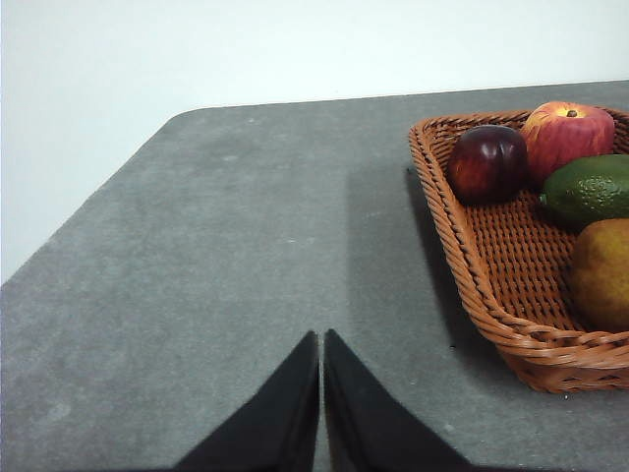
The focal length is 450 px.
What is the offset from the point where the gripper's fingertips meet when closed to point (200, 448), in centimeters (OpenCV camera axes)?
(-2.1, 0.4, -5.1)

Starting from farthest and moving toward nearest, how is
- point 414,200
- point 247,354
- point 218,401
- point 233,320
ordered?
point 414,200 → point 233,320 → point 247,354 → point 218,401

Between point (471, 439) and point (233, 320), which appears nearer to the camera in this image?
point (471, 439)

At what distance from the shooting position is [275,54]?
667mm

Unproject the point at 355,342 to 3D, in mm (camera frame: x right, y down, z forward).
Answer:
(20, 65, 274)

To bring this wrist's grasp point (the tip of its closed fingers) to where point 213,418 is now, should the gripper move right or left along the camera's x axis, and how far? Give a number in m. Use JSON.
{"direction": "left", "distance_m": 0.058}

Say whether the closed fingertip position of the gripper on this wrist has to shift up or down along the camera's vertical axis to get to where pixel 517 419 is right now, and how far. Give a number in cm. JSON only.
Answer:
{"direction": "down", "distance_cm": 6.2}

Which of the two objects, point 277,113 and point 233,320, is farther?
point 277,113

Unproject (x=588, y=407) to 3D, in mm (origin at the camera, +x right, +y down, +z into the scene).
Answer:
(134, 86, 226)

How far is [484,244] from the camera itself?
33.1cm

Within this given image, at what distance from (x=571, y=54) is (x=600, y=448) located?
63.4 cm

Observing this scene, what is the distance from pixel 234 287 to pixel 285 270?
0.04m

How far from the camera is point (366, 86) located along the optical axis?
2.262 feet

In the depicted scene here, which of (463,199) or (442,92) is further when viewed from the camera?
(442,92)

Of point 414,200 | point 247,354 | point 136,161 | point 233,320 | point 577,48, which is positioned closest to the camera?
point 247,354

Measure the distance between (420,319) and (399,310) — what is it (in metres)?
0.01

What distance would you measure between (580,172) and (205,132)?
481 mm

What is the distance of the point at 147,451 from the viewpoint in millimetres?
223

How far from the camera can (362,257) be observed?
1.138 ft

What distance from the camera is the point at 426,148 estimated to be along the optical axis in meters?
0.36

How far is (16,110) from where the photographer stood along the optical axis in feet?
2.36

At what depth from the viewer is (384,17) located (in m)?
0.64

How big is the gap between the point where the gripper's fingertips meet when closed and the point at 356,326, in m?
0.17

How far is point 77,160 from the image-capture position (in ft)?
2.51

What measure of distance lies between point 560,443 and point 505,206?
0.21m

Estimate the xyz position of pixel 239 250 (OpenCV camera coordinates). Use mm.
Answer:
(-68, 11, 367)

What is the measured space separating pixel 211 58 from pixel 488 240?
0.52 meters
